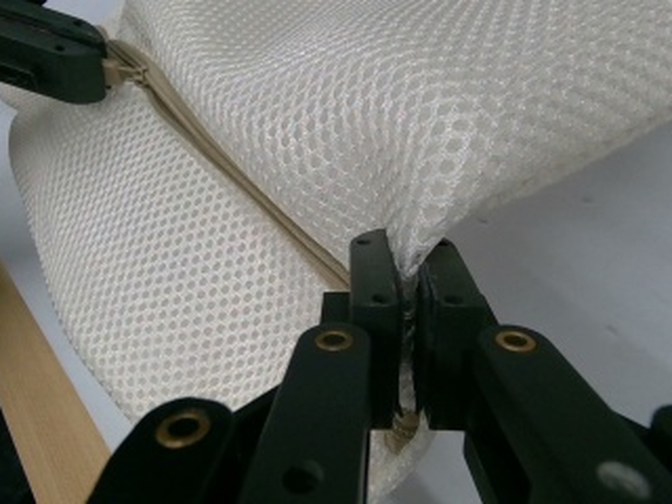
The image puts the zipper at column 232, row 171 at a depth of 0.154 meters.
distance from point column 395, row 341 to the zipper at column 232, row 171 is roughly 0.099 meters
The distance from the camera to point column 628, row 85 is 0.097 meters.
